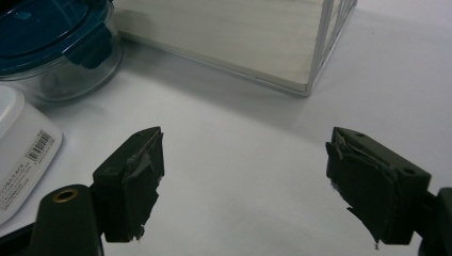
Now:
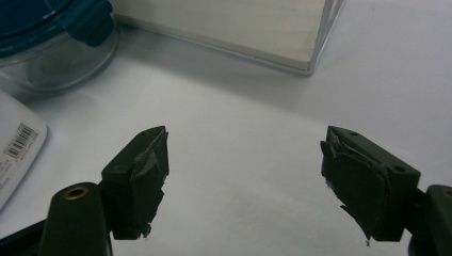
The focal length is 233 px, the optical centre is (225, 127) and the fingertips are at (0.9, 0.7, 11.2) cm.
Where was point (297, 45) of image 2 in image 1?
[296, 67]
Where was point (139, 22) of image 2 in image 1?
[142, 40]
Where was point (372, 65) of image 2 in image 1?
[370, 87]
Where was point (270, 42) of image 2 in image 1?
[269, 64]
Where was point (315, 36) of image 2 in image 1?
[311, 60]
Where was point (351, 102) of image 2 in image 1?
[347, 123]
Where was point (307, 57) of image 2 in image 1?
[304, 79]
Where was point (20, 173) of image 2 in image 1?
[38, 175]
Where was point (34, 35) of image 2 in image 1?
[48, 53]
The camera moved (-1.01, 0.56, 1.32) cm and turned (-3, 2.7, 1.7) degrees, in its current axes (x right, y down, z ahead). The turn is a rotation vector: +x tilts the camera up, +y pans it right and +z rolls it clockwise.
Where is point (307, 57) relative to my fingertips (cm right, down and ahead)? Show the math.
In image 1: (304, 79)
Lens distortion: small
With the camera's turn undone = (304, 79) rotated by (3, -2.7, -1.7) degrees = (291, 65)
Shift in x = 291 - 307 = -16 px
Pixels from centre = 291 - 225 = 66 px
Depth = (focal length * move right - pixels from centre * move ahead) / shift = (233 * (-1.01) - 66 * 1.32) / (-16) = (-235.33 - 87.12) / (-16) = -322.45 / (-16) = 20.2 cm
Right of the camera = (x - centre x) * depth / focal length = (307 - 225) * 20.2 / 233 = 7.1 cm
Down from the camera = (y - centre y) * depth / focal length = (57 - 127) * 20.2 / 233 = -6.1 cm
From the fingertips = (right, down, depth) - fingertips = (7.1, -6.1, 20.2) - (0.9, 0.7, 11.2) = (6.2, -6.8, 9.0) cm
Would closing now pinch that exact spot? no
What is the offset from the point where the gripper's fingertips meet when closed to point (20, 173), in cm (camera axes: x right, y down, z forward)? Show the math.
In image 1: (38, 175)
Lens distortion: small
With the camera's turn undone = (38, 175) rotated by (3, -2.7, -1.7) degrees = (23, 170)
Shift in x = 23 - 20 = 3 px, too small to triangulate
Depth by eye: about 18.8 cm
Right of the camera: about -16.7 cm
Down from the camera: about 3.7 cm
From the fingertips = (right, down, depth) - fingertips = (-16.7, 3.7, 18.8) - (0.9, 0.7, 11.2) = (-17.6, 3.0, 7.6) cm
Would closing now pinch that exact spot? no
